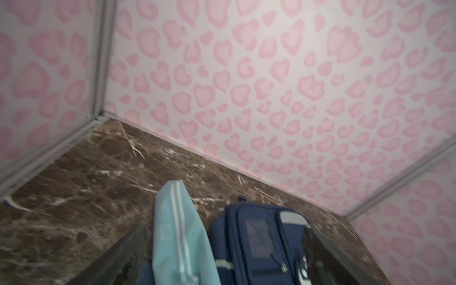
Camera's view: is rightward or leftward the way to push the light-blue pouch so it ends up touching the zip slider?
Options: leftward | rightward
rightward
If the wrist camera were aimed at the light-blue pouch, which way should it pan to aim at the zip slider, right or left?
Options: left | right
right
